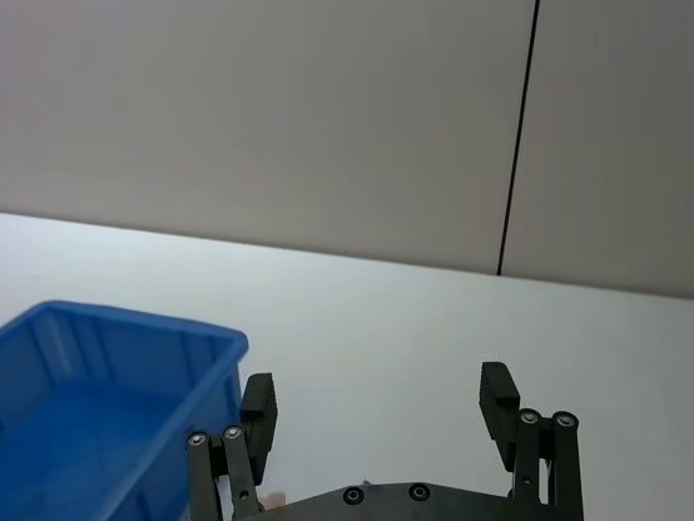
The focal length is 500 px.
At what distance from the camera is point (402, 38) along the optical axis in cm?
48.3

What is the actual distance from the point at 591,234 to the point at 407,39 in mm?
278

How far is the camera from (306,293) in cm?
52.9

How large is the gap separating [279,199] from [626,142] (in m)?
0.38

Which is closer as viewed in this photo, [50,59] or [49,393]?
[49,393]

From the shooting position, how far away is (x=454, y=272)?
0.56m

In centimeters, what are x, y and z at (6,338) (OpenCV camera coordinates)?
(-24.1, 5.5, 35.5)

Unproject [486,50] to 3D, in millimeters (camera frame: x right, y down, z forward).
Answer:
(134, -201, 465)

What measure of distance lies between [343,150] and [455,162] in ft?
0.41

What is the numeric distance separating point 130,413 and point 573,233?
453mm

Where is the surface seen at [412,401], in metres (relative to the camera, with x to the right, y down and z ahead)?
(0.052, 0.112, 0.390)

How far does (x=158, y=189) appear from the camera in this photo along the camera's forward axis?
0.64 metres

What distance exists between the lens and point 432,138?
1.697ft

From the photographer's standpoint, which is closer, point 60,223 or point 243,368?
point 243,368

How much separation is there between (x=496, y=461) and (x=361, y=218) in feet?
1.06

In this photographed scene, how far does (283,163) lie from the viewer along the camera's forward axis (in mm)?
578

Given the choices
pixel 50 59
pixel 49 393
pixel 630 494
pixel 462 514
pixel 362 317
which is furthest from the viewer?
pixel 50 59

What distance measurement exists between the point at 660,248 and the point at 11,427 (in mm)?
596

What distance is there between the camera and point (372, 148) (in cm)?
54.1

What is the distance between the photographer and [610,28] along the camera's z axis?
0.42m

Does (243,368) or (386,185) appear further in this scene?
(386,185)

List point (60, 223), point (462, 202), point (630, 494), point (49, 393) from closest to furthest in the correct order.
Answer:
point (630, 494) → point (49, 393) → point (462, 202) → point (60, 223)

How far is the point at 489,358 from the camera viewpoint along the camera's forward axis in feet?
1.42
